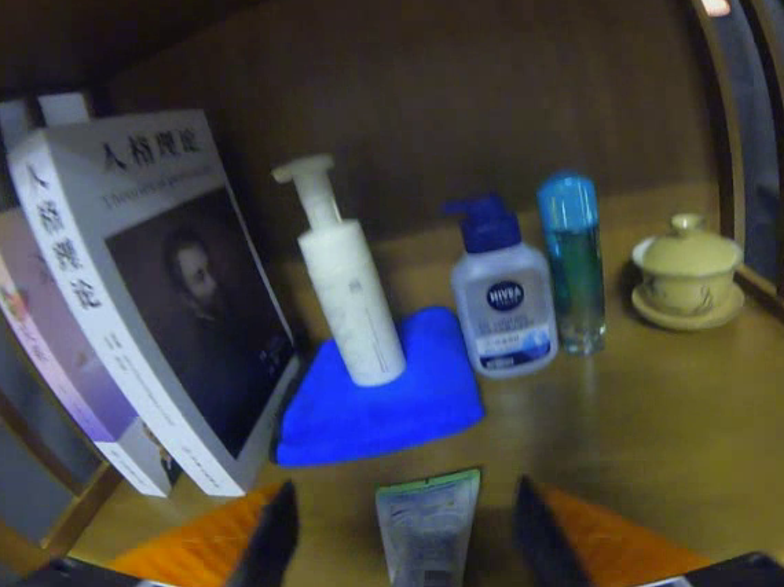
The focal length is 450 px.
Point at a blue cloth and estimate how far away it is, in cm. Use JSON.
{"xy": [350, 421], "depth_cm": 26.5}
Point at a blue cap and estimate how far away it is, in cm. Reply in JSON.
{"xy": [563, 197], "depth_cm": 24.5}
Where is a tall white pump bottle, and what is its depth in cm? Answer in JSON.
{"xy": [337, 252], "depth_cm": 26.8}
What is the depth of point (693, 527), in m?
0.156
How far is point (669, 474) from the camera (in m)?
0.191
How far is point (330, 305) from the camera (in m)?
0.281
